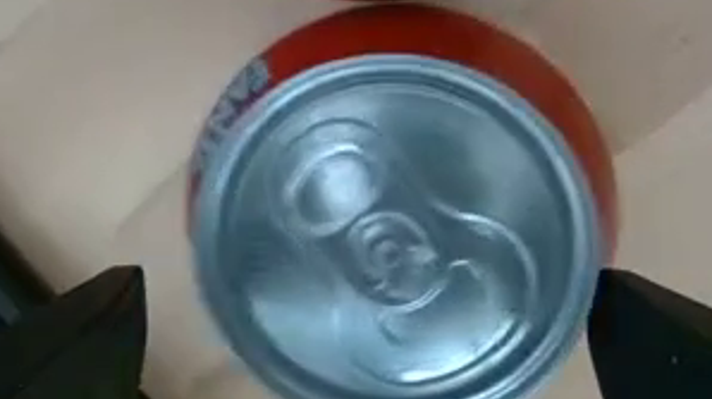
<question>How far away does the surface at (543, 154) sit from the point where this was shot, in mm?</question>
<answer>102 mm.</answer>
<question>Find the depth of the surface at (457, 328). Give it in mm.</question>
<answer>108 mm.</answer>
<question>Taking 300 mm as the threshold, is the surface at (63, 154) beyond it from the camera?</question>
<answer>No.</answer>
<question>How far is the surface at (543, 154) from the surface at (526, 307), in mm?</question>
<answer>21 mm.</answer>
<question>For this image, determine the depth of the surface at (627, 211). Give it in mm.</question>
<answer>228 mm.</answer>
<question>depth of the surface at (526, 307)
Give it in mm.</question>
<answer>107 mm.</answer>
